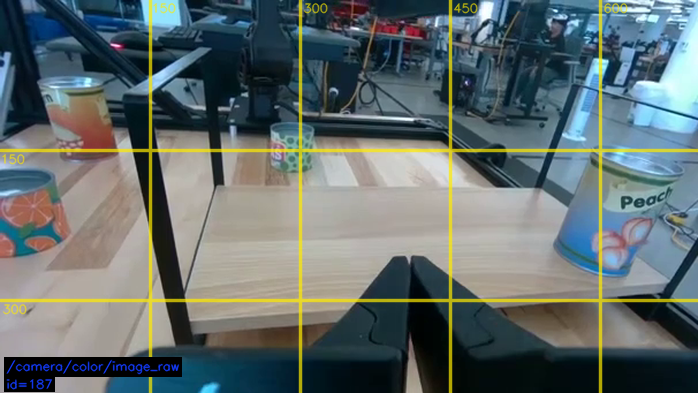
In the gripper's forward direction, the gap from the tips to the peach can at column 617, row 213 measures 19 cm.
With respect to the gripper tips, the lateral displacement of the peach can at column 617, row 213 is 19 cm to the right.
